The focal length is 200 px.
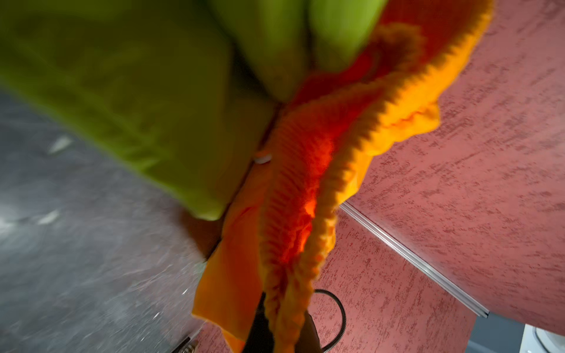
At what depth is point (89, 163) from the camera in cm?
7.2

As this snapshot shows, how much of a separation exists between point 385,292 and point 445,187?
0.61 meters

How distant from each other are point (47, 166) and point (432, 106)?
0.454 feet

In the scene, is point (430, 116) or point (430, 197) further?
point (430, 197)

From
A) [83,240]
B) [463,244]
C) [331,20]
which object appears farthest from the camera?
[463,244]

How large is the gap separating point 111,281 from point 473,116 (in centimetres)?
52.5

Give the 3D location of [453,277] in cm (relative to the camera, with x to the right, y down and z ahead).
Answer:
(72.7, 40.3, 83.2)

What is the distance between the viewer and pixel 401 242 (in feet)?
3.01

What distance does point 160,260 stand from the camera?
0.540 ft

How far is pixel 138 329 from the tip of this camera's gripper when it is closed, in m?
0.23

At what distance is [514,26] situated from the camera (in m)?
0.25

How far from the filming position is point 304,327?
0.215ft

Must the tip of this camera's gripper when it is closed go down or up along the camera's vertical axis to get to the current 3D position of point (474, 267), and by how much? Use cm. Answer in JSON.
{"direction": "down", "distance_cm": 24.0}

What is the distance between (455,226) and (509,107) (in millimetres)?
395

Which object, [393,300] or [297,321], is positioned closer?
[297,321]

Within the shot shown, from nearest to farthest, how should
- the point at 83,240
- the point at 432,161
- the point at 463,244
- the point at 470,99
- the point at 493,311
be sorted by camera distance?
the point at 83,240 < the point at 470,99 < the point at 432,161 < the point at 463,244 < the point at 493,311

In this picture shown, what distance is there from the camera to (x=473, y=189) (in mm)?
452

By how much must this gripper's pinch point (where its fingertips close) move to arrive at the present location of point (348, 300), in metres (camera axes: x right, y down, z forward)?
(0.304, 0.470, 0.789)

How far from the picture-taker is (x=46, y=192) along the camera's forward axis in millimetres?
66

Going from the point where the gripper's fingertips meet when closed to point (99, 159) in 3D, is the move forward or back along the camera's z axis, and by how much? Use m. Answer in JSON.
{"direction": "back", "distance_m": 0.020}

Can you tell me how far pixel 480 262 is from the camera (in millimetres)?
624

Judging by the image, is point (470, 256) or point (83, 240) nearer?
point (83, 240)

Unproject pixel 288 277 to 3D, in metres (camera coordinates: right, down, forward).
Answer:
(0.003, 0.038, 0.078)

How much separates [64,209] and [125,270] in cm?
7.7

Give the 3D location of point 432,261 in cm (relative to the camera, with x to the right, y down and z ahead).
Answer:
(65.8, 35.0, 85.7)

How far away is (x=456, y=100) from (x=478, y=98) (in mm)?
28

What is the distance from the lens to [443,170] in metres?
0.47
